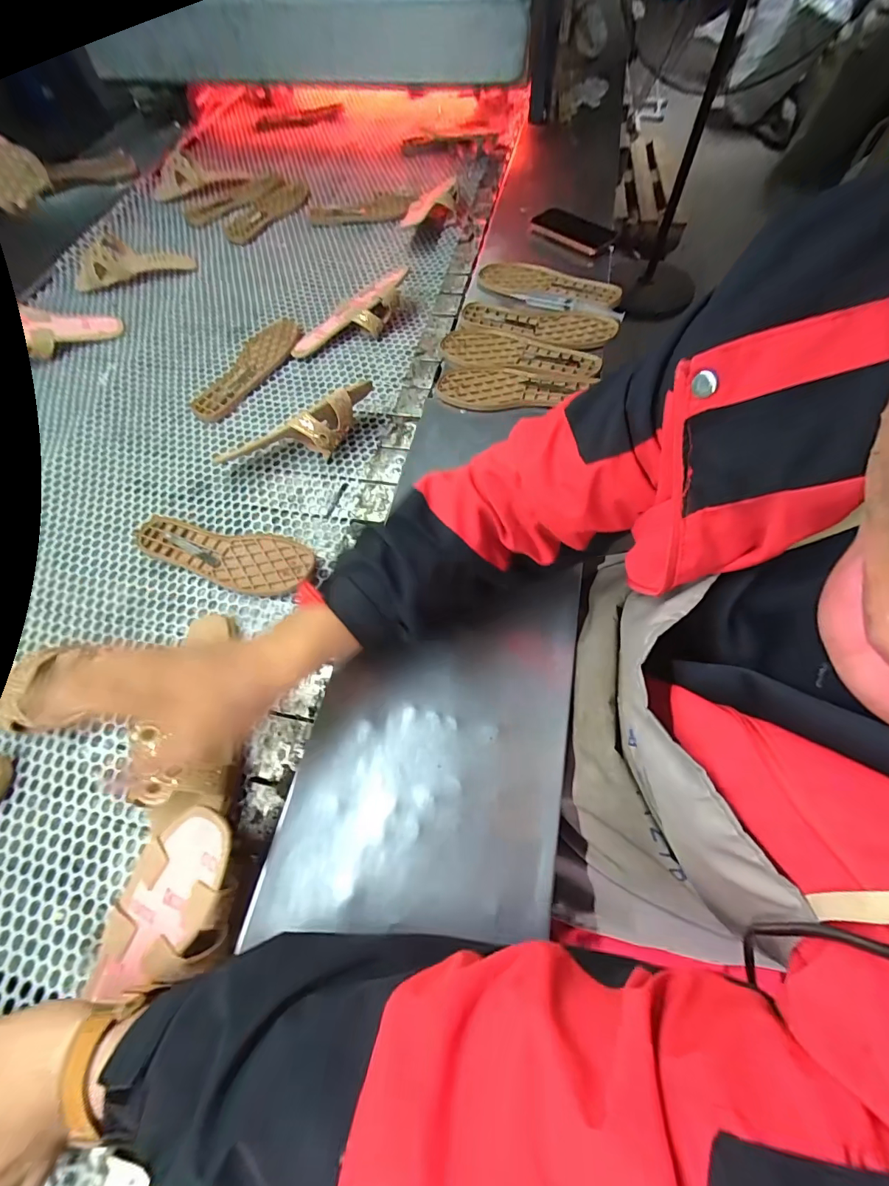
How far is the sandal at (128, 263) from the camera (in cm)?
87.4
